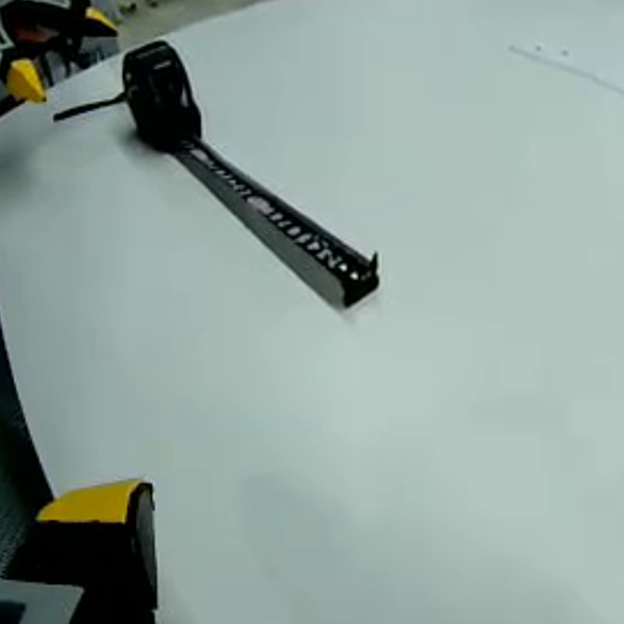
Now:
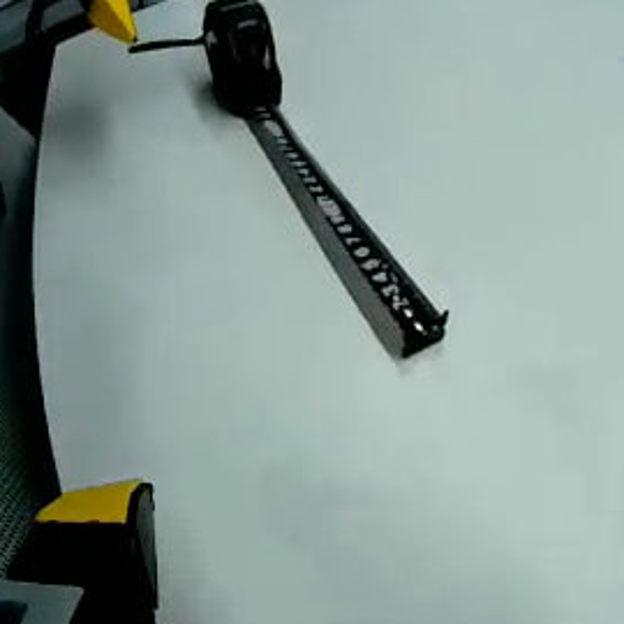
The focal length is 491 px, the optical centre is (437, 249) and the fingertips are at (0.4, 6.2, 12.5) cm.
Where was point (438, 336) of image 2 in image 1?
[373, 283]
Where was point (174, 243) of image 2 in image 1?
[125, 261]
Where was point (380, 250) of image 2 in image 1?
[309, 226]
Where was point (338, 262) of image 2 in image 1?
[276, 244]
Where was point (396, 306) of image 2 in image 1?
[331, 265]
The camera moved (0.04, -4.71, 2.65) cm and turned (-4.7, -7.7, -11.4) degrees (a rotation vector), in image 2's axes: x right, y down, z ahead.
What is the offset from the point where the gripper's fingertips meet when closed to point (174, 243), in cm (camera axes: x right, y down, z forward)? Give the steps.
Match in image 1: (125, 261)
Lens distortion: too large to triangulate
Estimated depth ≈ 26.6 cm
Right of the camera ≈ -15.8 cm
Down from the camera ≈ -0.4 cm
From the fingertips = (right, down, depth) − fingertips = (-15.8, -0.4, 26.6) − (0.4, 6.2, 12.5) = (-16.2, -6.6, 14.1) cm
Between the fingers? no
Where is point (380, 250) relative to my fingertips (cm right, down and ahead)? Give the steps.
Match in image 1: (309, 226)
Lens distortion: small
Without the rotation = (309, 226) rotated by (4.7, 7.7, 11.4) degrees = (387, 169)
Disparity in y = 169 − 250 = -81 px
Pixels from centre = 169 − 249 = -80 px
Depth = (focal length × move down − pixels from centre × move ahead) ÷ disparity = (491 × (-4.71) − (-80) × 2.65) ÷ (-81) = (-2312.61 − (-212)) ÷ (-81) = -2100.61 ÷ (-81) = 25.9 cm
Right of the camera = (x − centre x) × depth ÷ focal length = (380 − 437) × 25.9 ÷ 491 = -3.0 cm
Down from the camera = (y − centre y) × depth ÷ focal length = (250 − 249) × 25.9 ÷ 491 = 0.1 cm
From the fingertips = (right, down, depth) − fingertips = (-3.0, 0.1, 25.9) − (0.4, 6.2, 12.5) = (-3.4, -6.1, 13.4) cm
Between the fingers? no
